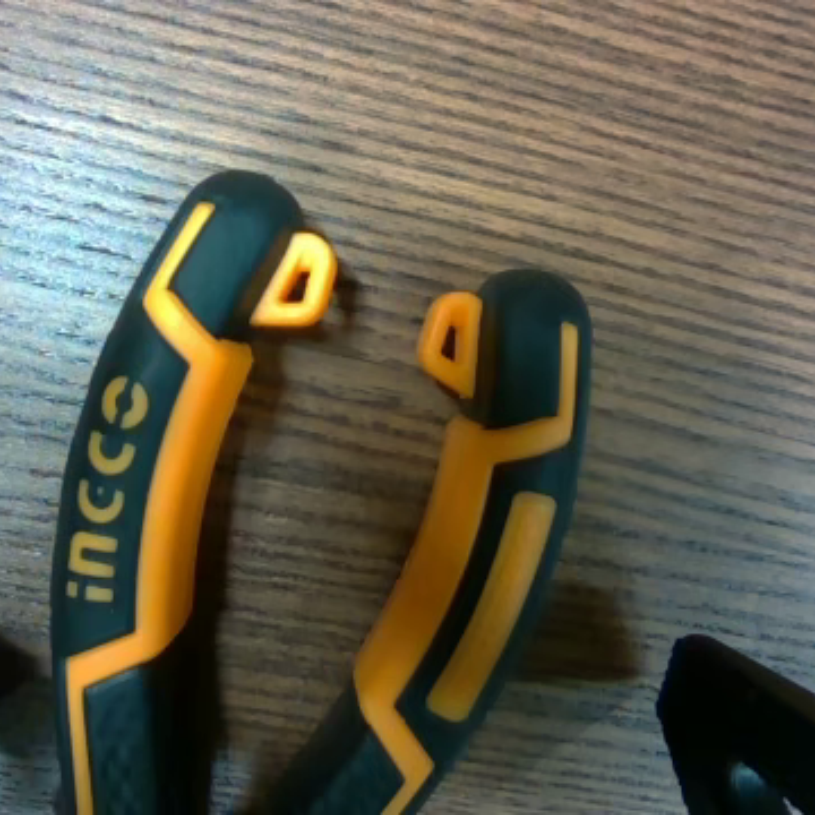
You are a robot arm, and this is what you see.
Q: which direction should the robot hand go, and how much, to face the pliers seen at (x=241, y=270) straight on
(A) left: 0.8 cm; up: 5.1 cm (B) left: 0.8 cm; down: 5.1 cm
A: A
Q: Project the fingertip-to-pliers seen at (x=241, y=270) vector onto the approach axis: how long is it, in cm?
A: 0.5 cm.
